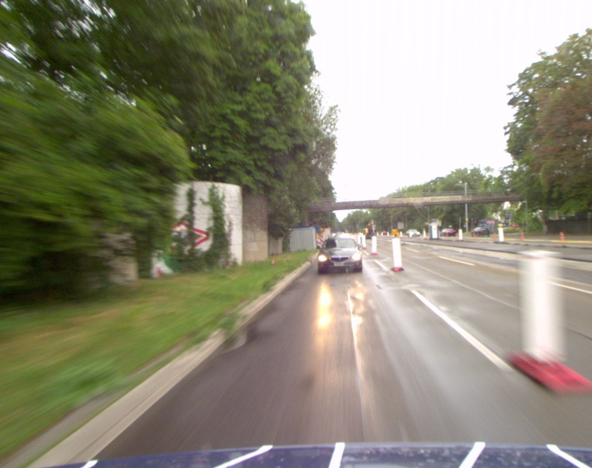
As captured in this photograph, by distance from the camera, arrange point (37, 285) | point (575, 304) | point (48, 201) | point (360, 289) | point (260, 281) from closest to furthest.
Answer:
point (48, 201), point (575, 304), point (37, 285), point (360, 289), point (260, 281)

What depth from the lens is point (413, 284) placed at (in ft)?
38.5

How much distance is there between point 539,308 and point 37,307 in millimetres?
10640

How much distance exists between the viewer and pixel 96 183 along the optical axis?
7.48 m

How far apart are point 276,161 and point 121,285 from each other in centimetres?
1612

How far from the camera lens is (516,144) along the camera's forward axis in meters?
53.5

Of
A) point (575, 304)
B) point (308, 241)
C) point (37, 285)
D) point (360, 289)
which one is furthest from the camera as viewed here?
point (308, 241)

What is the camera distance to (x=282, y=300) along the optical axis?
10724 mm

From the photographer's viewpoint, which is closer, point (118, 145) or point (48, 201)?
point (48, 201)

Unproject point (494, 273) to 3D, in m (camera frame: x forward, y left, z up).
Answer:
(13.27, -6.77, -1.32)

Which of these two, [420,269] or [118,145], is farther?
[420,269]

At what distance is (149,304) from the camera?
30.9 feet

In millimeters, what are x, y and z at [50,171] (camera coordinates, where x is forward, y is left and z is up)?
(7535, 4077, 1060)

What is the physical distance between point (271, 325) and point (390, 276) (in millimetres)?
7410

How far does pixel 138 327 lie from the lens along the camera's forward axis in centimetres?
731

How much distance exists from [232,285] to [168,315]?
4356 mm

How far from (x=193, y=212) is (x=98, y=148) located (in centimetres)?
1137

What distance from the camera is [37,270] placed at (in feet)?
29.9

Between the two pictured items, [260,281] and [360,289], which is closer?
[360,289]

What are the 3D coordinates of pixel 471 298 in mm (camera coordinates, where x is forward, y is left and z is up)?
(9133, -4096, -1479)

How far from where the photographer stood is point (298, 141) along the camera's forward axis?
77.4 feet

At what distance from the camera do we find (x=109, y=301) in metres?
9.75

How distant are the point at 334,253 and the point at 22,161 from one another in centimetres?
1045
